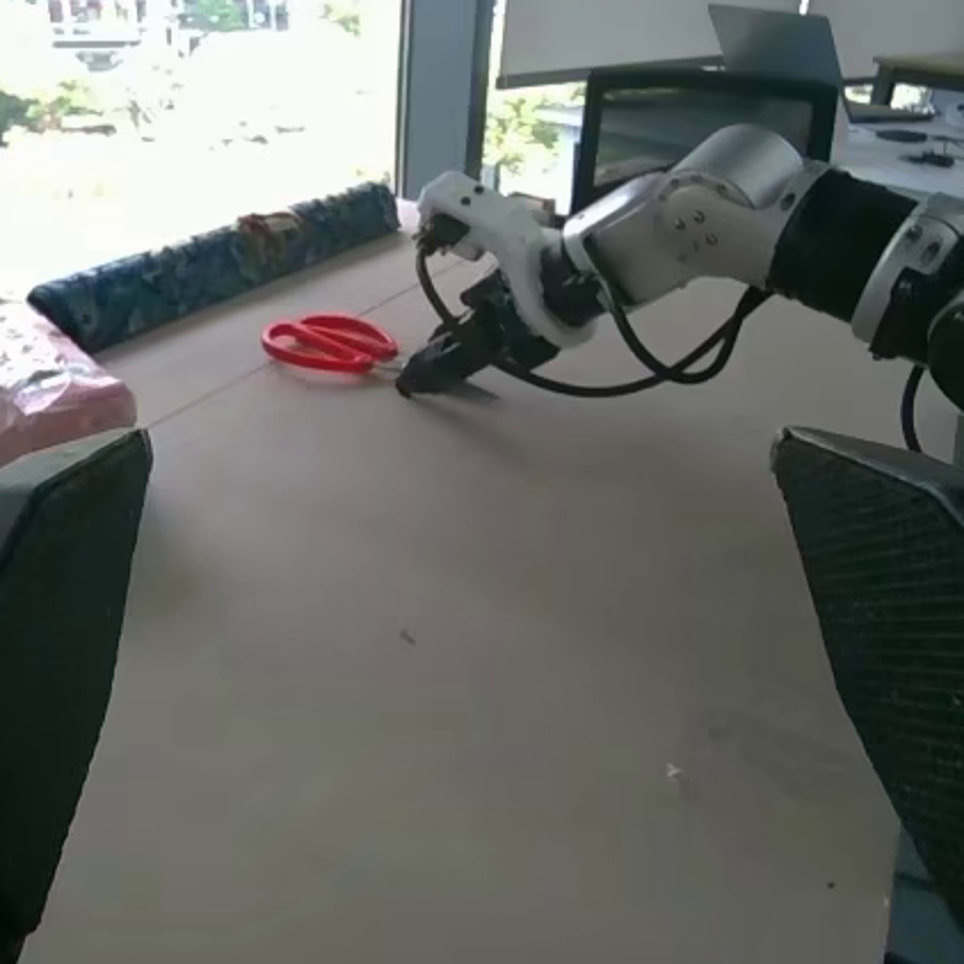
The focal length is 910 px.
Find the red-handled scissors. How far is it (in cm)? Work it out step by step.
Position in the image: (330, 341)
Endpoints: (264, 333), (397, 350)
Apparent span = √((397 − 264)² + (350 − 333)²) = 134 px
Physical span ≈ 9.0 cm
Distance from the camera = focal length × physical span ÷ apparent span = 910 × 9.0 ÷ 134 = 61.1 cm
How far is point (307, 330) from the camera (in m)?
0.57
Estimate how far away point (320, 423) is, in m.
0.50
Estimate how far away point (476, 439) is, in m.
0.49
